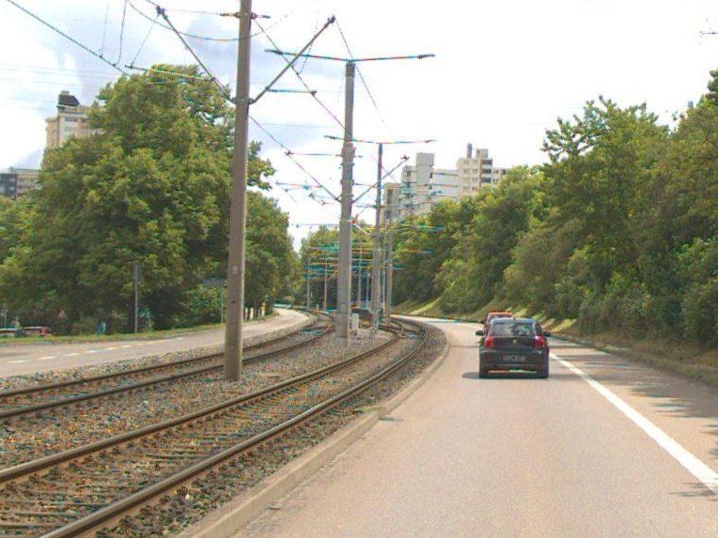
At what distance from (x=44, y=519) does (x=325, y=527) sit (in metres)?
2.56

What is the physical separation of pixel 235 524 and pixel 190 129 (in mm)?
70802

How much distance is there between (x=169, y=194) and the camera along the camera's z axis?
78078mm

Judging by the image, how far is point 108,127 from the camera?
8204 centimetres

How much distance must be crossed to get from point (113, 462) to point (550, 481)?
5058mm

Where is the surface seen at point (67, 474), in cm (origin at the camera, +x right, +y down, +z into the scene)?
(-283, 193, 1543)

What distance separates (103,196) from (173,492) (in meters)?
65.1

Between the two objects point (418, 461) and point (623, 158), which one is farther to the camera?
point (623, 158)

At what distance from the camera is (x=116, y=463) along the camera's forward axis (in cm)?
1681

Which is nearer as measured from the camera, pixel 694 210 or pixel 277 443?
pixel 277 443

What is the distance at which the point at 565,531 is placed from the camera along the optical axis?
35.4ft

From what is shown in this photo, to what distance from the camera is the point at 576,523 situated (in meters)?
11.2

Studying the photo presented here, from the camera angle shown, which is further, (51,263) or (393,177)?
(51,263)

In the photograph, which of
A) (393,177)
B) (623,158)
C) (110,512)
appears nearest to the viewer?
(110,512)

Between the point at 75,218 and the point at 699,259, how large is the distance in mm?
40975

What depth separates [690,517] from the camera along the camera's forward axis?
455 inches

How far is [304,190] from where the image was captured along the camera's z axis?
59765 mm

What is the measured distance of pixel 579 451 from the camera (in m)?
17.6

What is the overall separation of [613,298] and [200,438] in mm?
55810

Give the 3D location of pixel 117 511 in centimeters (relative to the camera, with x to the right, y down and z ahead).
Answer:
(-180, 175, 1178)

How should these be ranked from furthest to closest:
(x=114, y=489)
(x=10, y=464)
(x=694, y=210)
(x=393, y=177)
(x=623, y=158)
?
1. (x=623, y=158)
2. (x=393, y=177)
3. (x=694, y=210)
4. (x=10, y=464)
5. (x=114, y=489)

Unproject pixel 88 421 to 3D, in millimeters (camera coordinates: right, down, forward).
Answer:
(-3670, 2003, 21585)

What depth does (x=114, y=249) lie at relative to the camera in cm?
7654
